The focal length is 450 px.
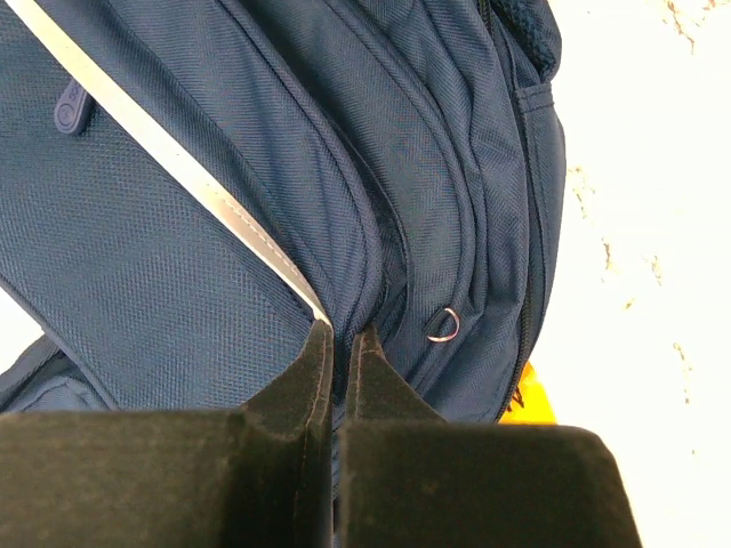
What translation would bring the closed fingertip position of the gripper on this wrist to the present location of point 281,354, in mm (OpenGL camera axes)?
(-27, -10, -21)

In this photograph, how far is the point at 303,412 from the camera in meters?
0.079

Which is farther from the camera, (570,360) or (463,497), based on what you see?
(570,360)

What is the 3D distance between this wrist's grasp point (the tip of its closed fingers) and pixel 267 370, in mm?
43

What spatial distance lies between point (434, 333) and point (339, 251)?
0.043 m

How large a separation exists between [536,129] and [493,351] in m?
0.077

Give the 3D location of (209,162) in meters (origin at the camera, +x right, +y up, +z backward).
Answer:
(-0.056, 0.041, -0.157)

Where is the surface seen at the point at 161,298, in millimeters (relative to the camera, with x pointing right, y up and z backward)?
(-87, -8, -186)

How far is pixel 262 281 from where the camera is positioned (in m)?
0.171

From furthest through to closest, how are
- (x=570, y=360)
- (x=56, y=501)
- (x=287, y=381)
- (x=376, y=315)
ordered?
(x=570, y=360)
(x=376, y=315)
(x=287, y=381)
(x=56, y=501)

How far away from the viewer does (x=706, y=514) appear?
20.6 centimetres

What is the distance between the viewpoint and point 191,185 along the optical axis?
157 mm

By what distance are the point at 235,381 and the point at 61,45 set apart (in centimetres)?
14.3

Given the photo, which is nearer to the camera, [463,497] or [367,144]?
[463,497]

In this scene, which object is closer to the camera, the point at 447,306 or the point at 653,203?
the point at 447,306

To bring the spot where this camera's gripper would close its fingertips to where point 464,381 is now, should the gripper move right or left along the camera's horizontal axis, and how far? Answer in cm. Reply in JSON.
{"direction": "right", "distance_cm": 4.0}

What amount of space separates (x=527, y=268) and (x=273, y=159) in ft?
0.313

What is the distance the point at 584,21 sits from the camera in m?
0.214

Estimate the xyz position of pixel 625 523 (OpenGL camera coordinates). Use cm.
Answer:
(1.8, -1.7, -3.0)

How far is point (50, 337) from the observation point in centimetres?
21.0

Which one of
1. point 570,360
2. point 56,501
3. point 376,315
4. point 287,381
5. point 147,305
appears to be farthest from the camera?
point 570,360

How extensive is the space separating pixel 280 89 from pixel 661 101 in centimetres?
17.8

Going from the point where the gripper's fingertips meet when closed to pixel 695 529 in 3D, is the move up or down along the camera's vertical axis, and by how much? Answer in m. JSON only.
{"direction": "down", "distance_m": 0.098}

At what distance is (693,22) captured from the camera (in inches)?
8.01

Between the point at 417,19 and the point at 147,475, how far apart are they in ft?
0.533

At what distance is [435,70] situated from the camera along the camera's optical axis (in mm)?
151

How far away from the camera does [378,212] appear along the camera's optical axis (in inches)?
5.78
